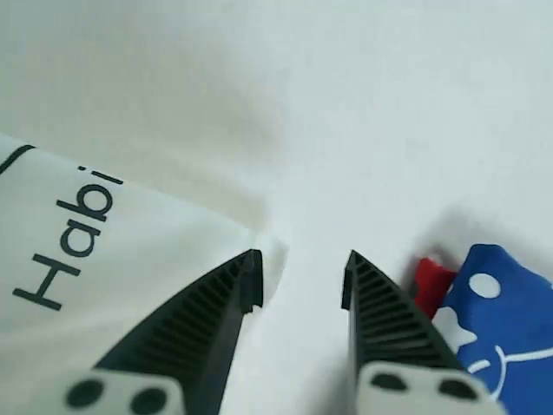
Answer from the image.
Check: the red shirt at (x=429, y=280) nearer than 30 cm to camera? Reply YES or NO. Answer: YES
Are the camera and the blue shirt at (x=502, y=320) less than 10 cm apart? Reply YES or NO. Answer: NO
Tell me the distance from the viewpoint to the white shirt at (x=102, y=259). Answer: around 17 cm
Work out how far the white shirt at (x=102, y=259) is from the blue shirt at (x=502, y=320). Answer: around 17 cm
Estimate the distance between the camera and the spot at (x=298, y=359). Answer: around 19 cm
